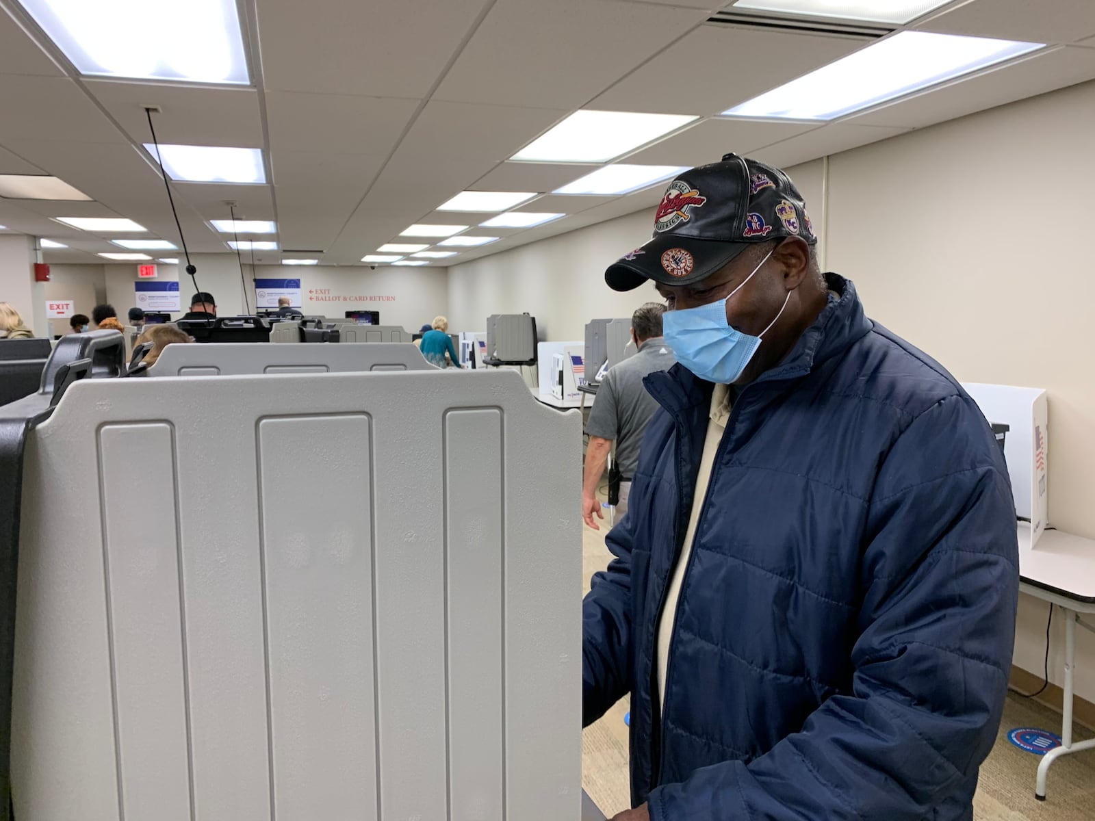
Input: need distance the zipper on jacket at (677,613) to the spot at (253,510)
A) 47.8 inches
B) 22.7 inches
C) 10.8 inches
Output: B
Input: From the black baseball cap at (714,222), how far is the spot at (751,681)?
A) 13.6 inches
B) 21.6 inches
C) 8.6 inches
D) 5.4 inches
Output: B
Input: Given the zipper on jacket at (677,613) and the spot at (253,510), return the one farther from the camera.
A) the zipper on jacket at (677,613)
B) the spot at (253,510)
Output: A
